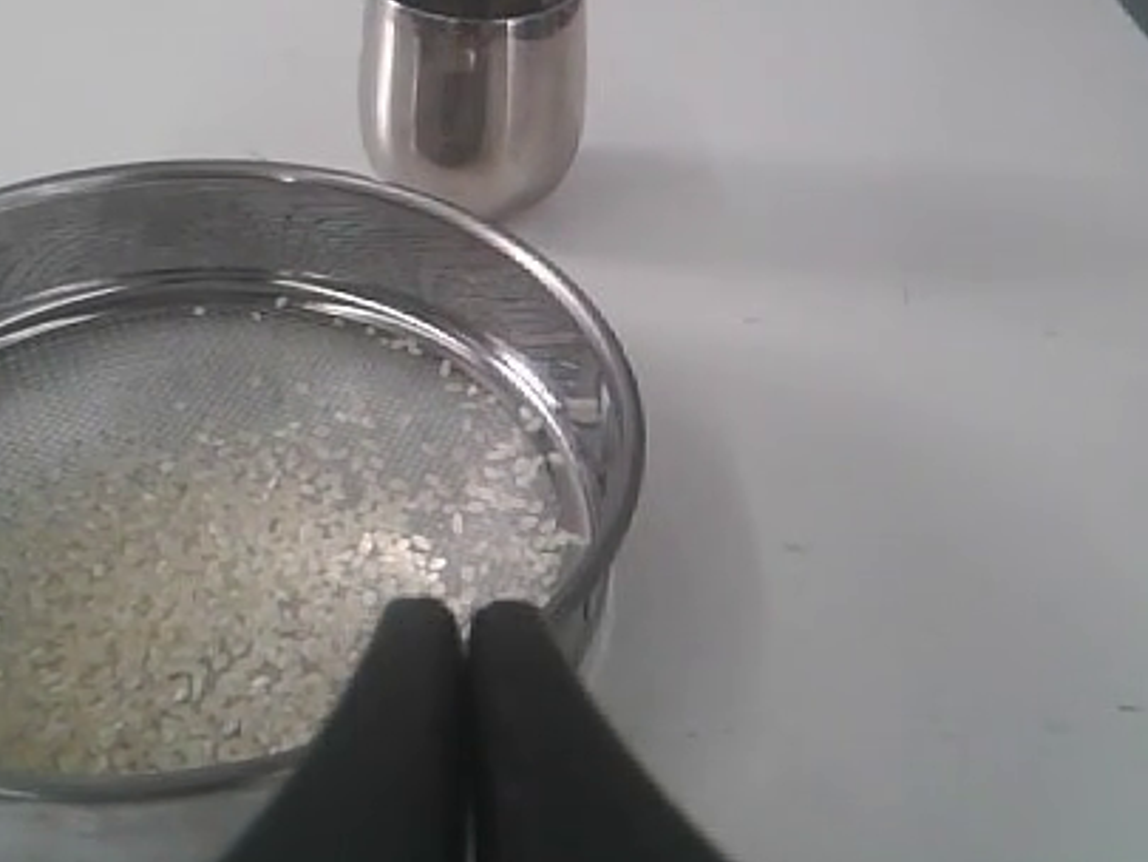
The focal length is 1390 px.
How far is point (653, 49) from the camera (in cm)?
57.5
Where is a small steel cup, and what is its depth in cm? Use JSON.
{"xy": [500, 120], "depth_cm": 43.1}
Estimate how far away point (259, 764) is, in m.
0.24
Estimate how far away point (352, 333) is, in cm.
40.8
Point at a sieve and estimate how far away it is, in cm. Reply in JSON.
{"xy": [46, 508], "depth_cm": 34.7}
